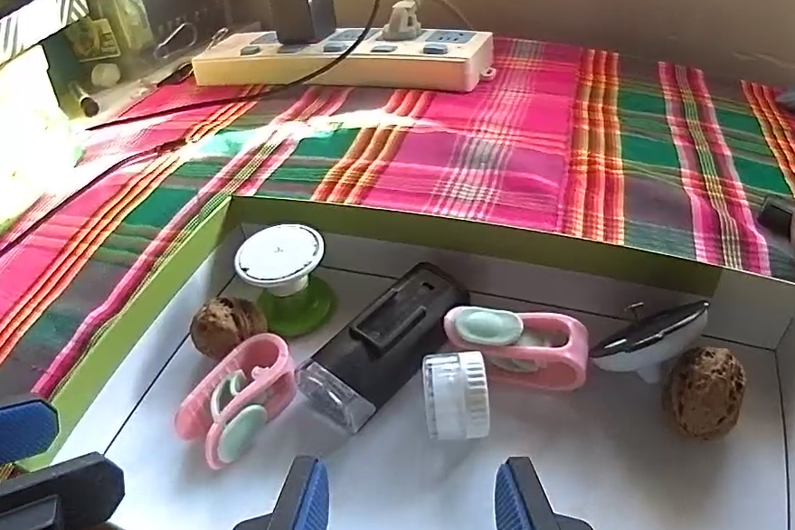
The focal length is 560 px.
Up or down in the image: which way must the power strip move to reach the plaid cloth near (609, 148)?
down
Is the power strip farther from the camera than the white ribbed cap near (458, 402)? Answer farther if so, closer if not.
farther
Which vertical direction in the frame gets the white ribbed cap near (458, 402) over to the plaid cloth near (609, 148)?
up
Would a person carrying the plaid cloth near (609, 148) over to the white ribbed cap near (458, 402) have to move it toward the right or the left side of the photo?
left
To reach the power strip, does the plaid cloth near (609, 148) need to go left or right, judging by the image?
left
